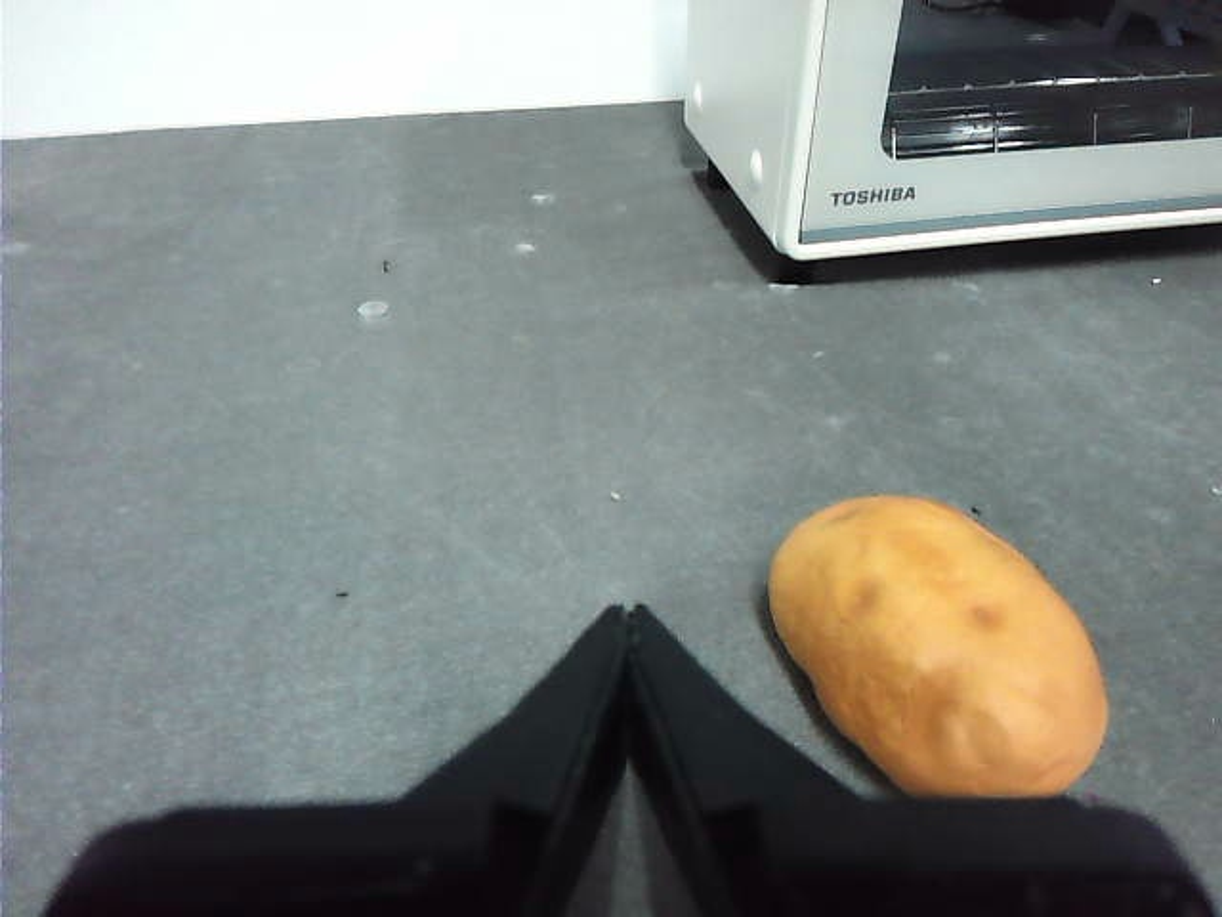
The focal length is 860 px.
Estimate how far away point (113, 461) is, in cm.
33.1
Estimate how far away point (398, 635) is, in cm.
26.3
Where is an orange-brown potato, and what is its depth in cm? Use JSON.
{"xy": [940, 644], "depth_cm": 19.5}
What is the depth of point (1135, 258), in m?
0.458
